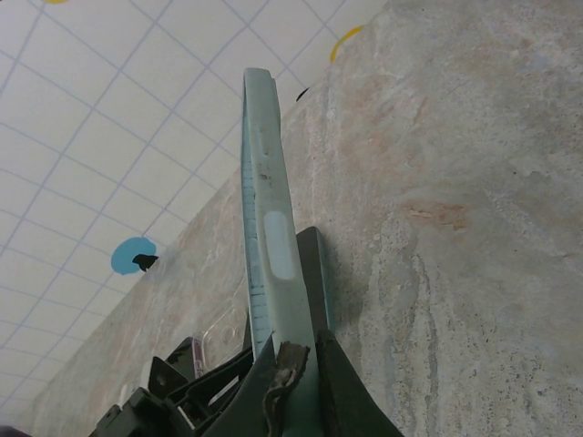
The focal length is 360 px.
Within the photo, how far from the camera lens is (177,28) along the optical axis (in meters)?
0.42

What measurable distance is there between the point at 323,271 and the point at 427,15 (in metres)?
0.29

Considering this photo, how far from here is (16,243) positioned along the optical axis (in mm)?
529

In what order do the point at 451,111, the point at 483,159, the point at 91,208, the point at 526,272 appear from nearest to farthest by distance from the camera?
1. the point at 526,272
2. the point at 483,159
3. the point at 451,111
4. the point at 91,208

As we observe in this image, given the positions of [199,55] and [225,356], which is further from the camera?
[199,55]

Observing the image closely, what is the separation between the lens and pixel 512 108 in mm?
247

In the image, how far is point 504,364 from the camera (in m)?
0.18

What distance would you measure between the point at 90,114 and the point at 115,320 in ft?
1.13

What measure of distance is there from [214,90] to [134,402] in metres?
0.39

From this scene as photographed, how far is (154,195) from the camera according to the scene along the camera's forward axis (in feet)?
1.78

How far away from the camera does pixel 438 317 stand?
21.9 cm

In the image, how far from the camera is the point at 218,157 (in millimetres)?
533

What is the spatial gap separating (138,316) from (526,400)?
51.4 cm

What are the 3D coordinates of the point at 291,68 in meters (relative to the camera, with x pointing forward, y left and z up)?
(0.485, 0.005, 0.205)

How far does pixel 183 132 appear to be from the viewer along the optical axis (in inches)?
19.58

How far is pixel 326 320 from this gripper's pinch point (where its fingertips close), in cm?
17.5

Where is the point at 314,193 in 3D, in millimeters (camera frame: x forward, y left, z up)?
(365, -20, 26)

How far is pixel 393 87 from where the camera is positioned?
0.35 m

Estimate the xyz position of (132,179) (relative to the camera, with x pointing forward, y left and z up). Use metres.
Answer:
(0.518, 0.237, 0.057)

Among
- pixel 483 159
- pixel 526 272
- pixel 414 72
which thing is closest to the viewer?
pixel 526 272

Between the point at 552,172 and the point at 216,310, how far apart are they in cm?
33.0

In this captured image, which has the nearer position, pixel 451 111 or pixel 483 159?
pixel 483 159

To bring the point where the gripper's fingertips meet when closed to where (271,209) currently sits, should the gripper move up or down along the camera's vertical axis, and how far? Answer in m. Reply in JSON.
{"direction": "up", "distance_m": 0.037}

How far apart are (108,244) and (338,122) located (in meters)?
0.42

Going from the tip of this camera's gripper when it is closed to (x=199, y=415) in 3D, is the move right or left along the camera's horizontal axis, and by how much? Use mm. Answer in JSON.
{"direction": "left", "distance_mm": 56}

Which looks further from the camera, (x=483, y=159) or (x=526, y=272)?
(x=483, y=159)

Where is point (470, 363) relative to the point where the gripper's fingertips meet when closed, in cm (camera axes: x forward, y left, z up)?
(9.9, -9.4, -4.5)
